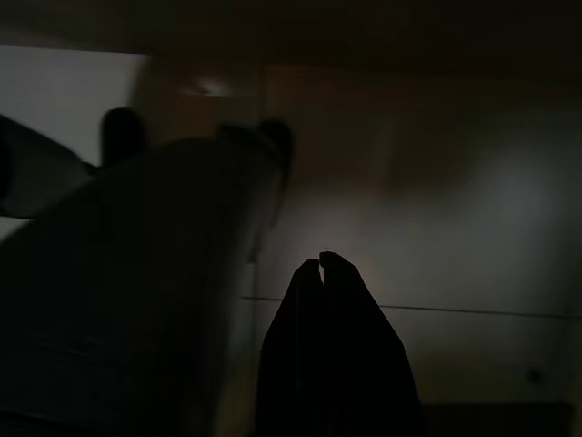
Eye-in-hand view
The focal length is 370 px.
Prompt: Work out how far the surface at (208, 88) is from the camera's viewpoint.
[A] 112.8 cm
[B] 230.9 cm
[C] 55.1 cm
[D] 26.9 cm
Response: [C] 55.1 cm

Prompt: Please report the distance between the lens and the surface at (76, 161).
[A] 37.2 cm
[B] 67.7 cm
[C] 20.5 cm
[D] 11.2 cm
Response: [A] 37.2 cm

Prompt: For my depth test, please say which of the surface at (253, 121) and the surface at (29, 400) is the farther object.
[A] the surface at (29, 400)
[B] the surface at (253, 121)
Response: [B] the surface at (253, 121)

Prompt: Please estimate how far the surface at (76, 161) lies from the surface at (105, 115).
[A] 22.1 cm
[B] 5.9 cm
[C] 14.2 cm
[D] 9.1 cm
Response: [A] 22.1 cm

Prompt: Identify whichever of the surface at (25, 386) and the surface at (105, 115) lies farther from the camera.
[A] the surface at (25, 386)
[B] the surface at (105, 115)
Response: [B] the surface at (105, 115)

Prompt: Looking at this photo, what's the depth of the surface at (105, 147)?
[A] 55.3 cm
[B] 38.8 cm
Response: [A] 55.3 cm

